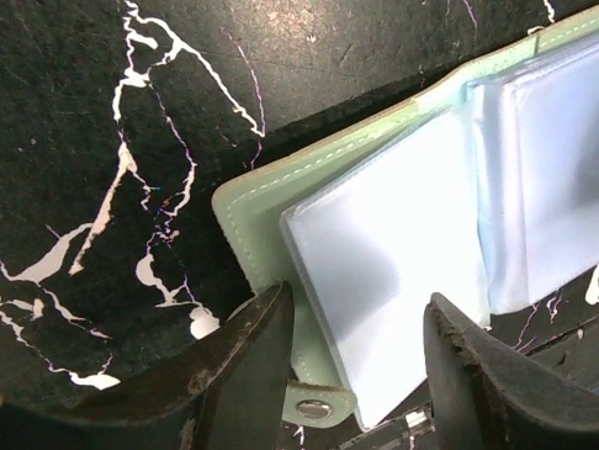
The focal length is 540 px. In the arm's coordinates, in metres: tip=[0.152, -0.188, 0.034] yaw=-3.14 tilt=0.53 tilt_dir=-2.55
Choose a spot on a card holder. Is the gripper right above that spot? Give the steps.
Card holder: at (293, 181)
Where the gripper would land: (348, 286)
Offset right in the picture ≈ -0.012 m
Offset up in the picture ≈ 0.033 m
Picture right, in the arm's axes = (cos(yaw), sin(yaw)) = (cos(-3.14), sin(-3.14)) = (-1.000, -0.002)
Picture up, in the arm's axes = (-sin(yaw), cos(yaw)) = (0.002, -1.000)
Move = offset right × picture right + offset up × picture up = -0.012 × (-1.000, -0.002) + 0.033 × (0.002, -1.000) = (0.012, -0.033) m
Goal = tip + move = (0.152, -0.188) + (0.012, -0.033) = (0.164, -0.221) m
Length of the move = √(0.012² + (-0.033)²) = 0.035 m
Lined up (within 0.02 m)? 0.035 ≥ 0.02, so no
